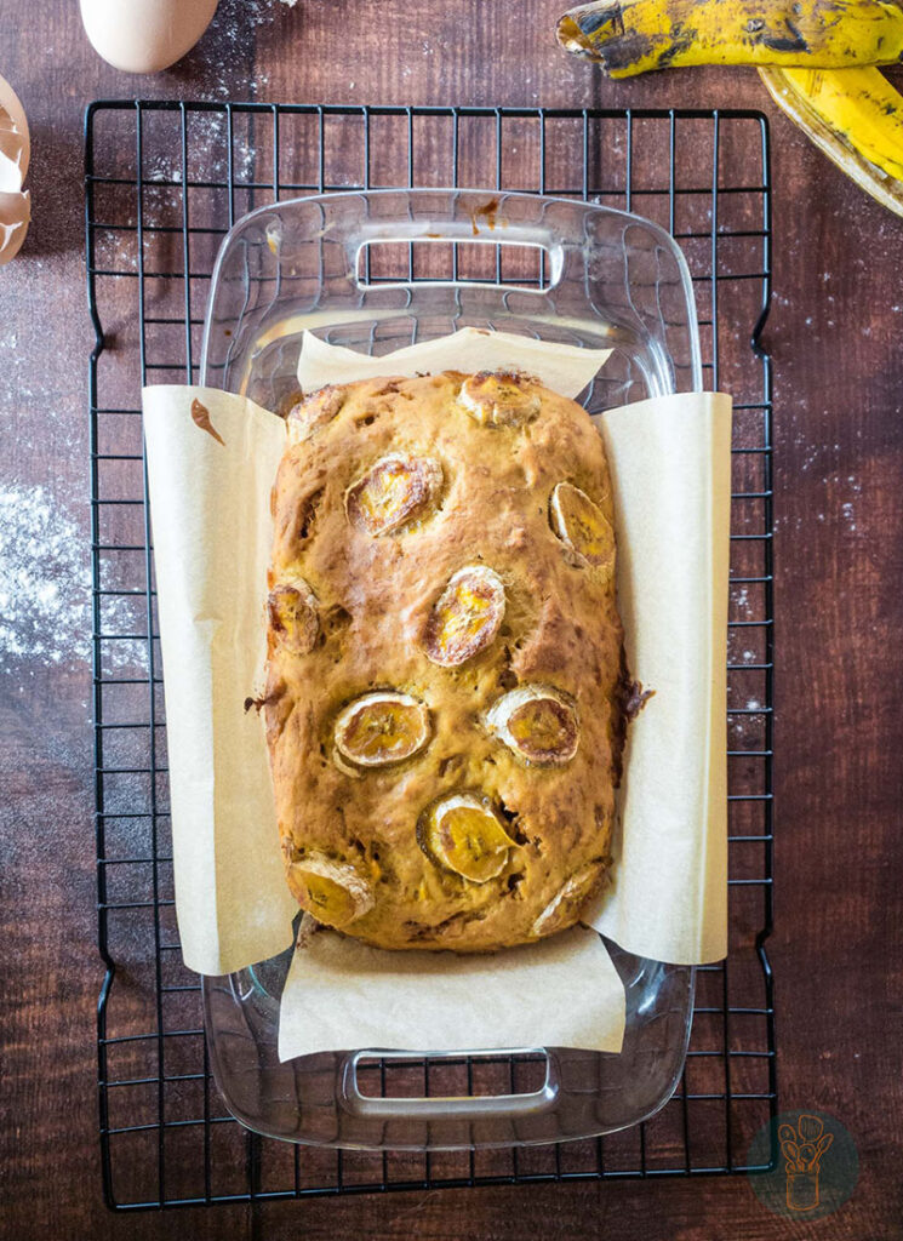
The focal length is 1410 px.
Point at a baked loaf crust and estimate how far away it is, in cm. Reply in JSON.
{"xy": [445, 661], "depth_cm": 41.8}
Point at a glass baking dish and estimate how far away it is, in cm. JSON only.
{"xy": [387, 308], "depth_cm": 44.7}
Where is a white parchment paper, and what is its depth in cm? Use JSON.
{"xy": [238, 772], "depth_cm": 41.8}
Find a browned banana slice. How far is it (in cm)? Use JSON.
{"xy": [466, 616], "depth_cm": 41.7}
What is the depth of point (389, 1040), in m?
0.417
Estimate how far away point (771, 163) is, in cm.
49.7
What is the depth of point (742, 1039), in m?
0.500
